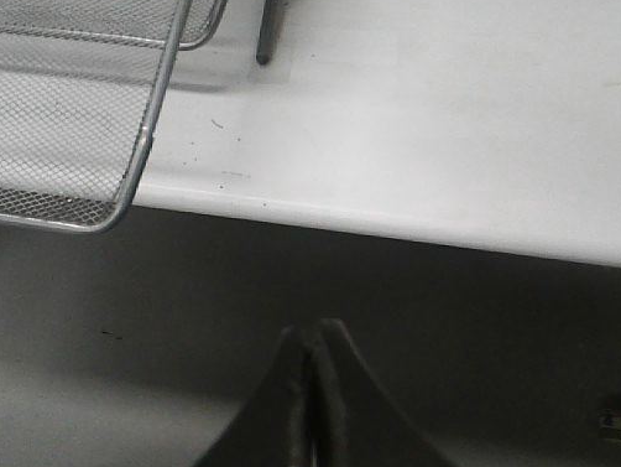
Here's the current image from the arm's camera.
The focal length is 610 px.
**Given the surface at x=167, y=302 and the white table @ x=471, y=86, return the one farther from the camera.**
The surface at x=167, y=302.

**Which of the two, the surface at x=140, y=243 or the surface at x=58, y=193, is further from the camera?**
The surface at x=140, y=243.

**Are the camera and the surface at x=391, y=289 separated by more than 2000 millimetres? Reply YES or NO.**
NO.

**What depth does the camera see the surface at x=406, y=452 at?**
72 millimetres.

**From this vantage point, how far off is the surface at x=614, y=97?**
414 millimetres.

**How far from the surface at x=391, y=289 is the white table @ x=471, y=86?**
712 millimetres.

**If you measured straight from the surface at x=58, y=193 to the surface at x=406, y=452 with a ruler, what would you get?**
388 millimetres.

